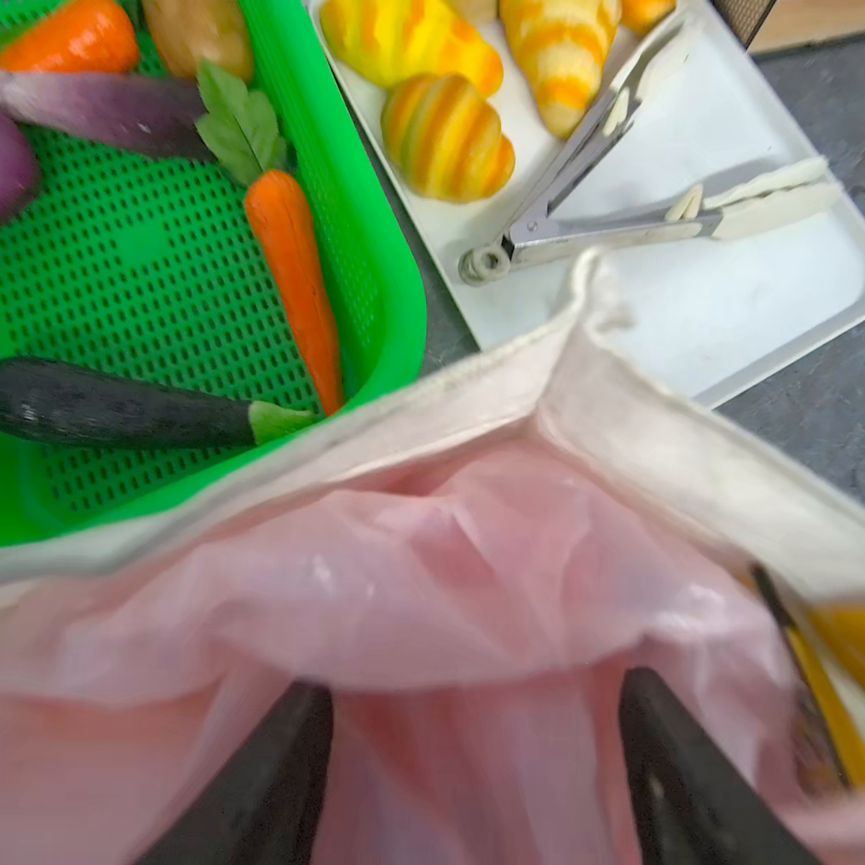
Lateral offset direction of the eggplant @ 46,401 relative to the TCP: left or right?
left
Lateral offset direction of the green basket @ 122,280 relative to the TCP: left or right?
left
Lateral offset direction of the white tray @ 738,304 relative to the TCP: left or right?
right
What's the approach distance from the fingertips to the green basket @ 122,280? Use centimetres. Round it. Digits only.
25
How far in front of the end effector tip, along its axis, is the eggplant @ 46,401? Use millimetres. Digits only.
162
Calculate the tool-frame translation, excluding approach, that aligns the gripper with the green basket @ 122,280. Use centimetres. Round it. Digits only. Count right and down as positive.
(-21, -3)
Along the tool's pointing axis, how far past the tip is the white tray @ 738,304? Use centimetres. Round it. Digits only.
26
